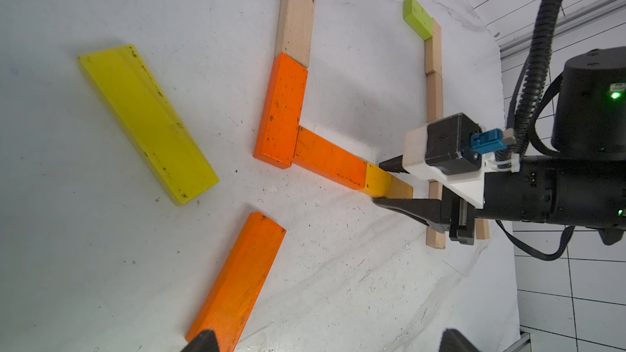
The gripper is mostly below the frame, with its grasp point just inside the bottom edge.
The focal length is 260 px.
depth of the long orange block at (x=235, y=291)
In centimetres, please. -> 17.7
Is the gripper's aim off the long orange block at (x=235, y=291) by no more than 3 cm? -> no
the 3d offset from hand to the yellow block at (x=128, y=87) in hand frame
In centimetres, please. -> left: 10.8 / up: 7.0 / forward: 9.4
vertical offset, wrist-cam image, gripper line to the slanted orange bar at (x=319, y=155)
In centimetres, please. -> up: 0.7
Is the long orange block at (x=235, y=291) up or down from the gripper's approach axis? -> down
